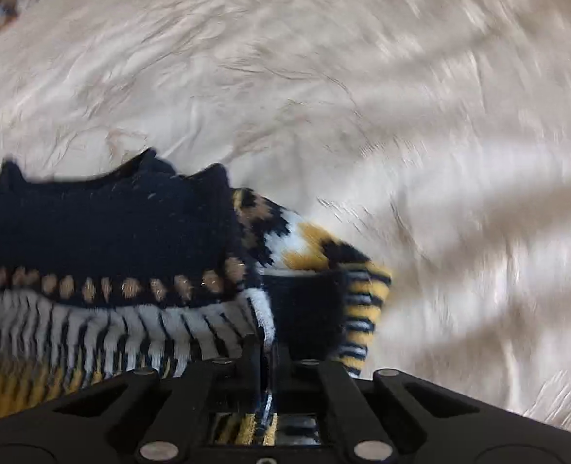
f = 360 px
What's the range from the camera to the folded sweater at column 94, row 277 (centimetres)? 19 centimetres
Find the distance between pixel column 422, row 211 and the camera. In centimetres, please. 19 centimetres
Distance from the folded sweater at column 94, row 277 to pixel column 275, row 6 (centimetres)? 36 centimetres
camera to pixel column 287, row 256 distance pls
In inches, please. 7 inches
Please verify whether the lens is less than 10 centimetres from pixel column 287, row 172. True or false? False
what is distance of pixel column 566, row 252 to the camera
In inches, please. 6 inches
